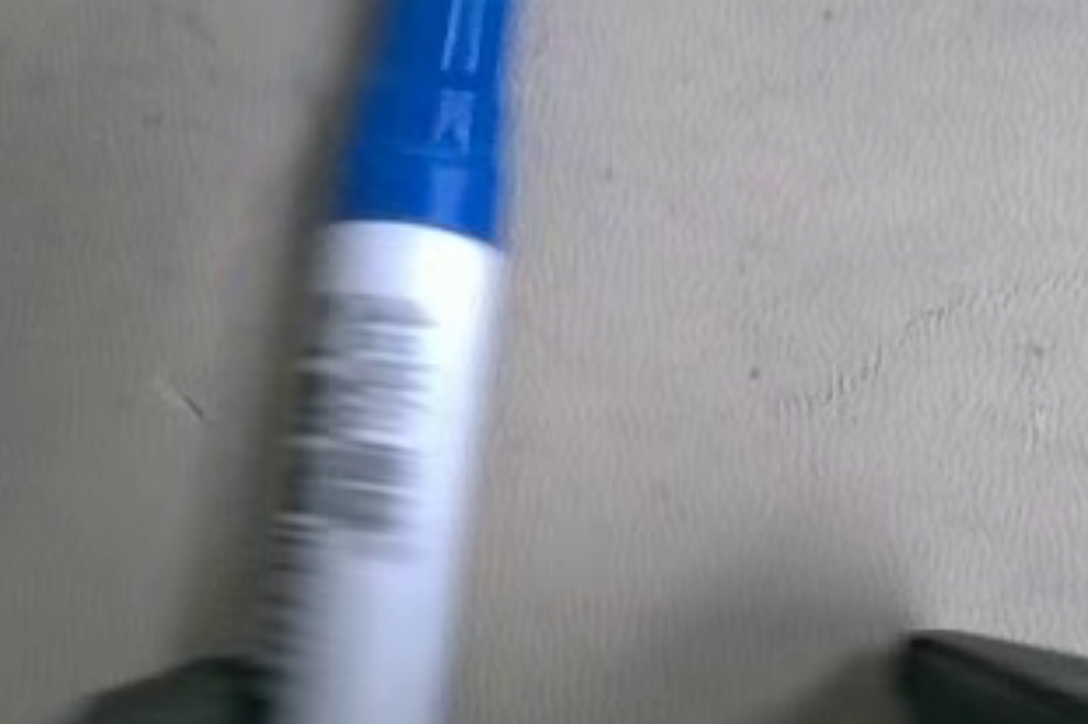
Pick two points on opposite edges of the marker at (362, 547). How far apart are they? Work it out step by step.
Actual size ≈ 1.3 cm
Edge pixels: (282, 537), (459, 560)
Size in pixels = sqrt((459 - 282)^2 + (560 - 537)^2) = 178 px
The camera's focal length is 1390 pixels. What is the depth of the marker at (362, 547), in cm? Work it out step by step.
Distance from the camera = focal length * actual size / size in pixels = 1390 * 1.3 / 178 = 10.2 cm
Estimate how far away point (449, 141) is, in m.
0.105
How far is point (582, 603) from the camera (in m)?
0.108
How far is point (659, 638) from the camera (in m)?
0.108
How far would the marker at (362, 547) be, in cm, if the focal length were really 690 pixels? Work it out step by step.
Distance from the camera = focal length * actual size / size in pixels = 690 * 1.3 / 178 = 5.0 cm
